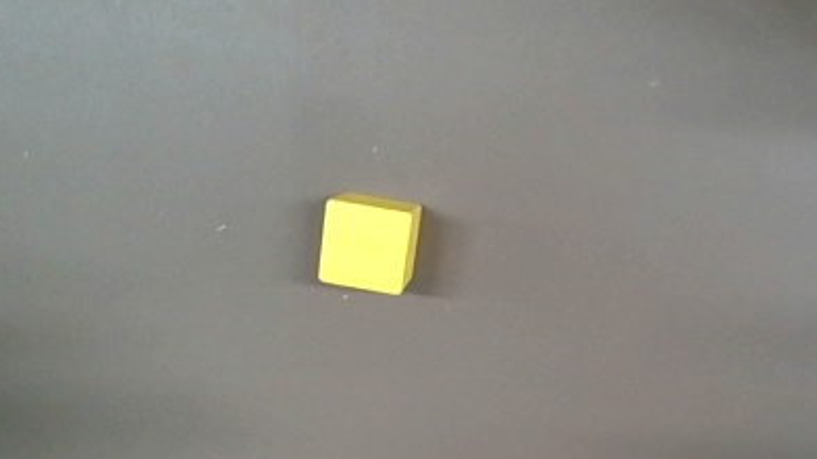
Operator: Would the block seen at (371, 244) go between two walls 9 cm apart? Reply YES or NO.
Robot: YES
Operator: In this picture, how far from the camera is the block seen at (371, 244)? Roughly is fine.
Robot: about 0.46 m
